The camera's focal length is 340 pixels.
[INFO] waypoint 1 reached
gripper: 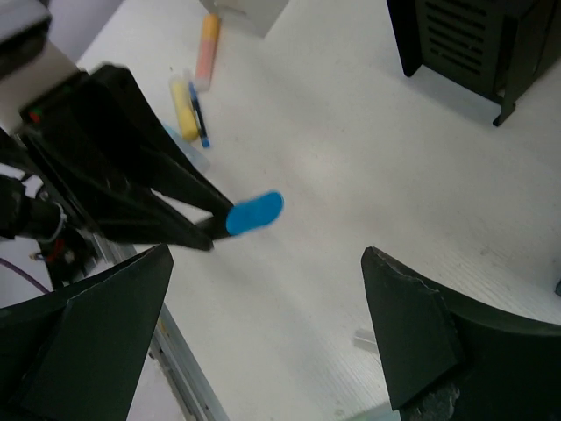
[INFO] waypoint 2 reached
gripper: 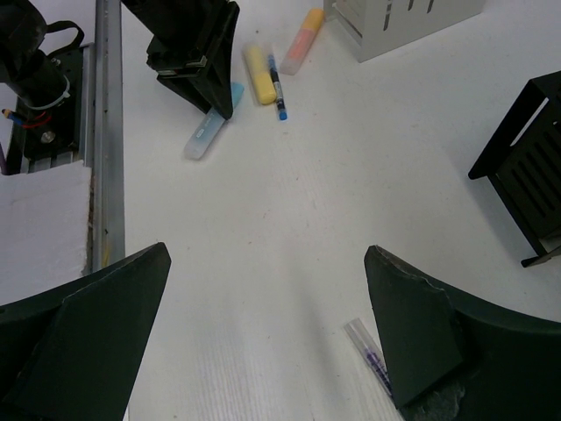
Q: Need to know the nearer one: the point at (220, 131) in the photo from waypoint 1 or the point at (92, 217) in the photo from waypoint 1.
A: Between the point at (220, 131) in the photo from waypoint 1 and the point at (92, 217) in the photo from waypoint 1, the one closer to the camera is the point at (92, 217) in the photo from waypoint 1.
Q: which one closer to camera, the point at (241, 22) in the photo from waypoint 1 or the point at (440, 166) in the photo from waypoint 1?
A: Comparing the point at (241, 22) in the photo from waypoint 1 and the point at (440, 166) in the photo from waypoint 1, the smaller distance from the camera belongs to the point at (440, 166) in the photo from waypoint 1.
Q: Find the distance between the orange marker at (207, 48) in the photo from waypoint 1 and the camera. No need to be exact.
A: Relative to the camera, the orange marker at (207, 48) in the photo from waypoint 1 sits at a depth of 0.48 m.
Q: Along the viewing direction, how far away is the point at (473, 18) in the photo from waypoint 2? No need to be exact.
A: Along the camera's viewing axis, the point at (473, 18) in the photo from waypoint 2 is 0.46 m out.
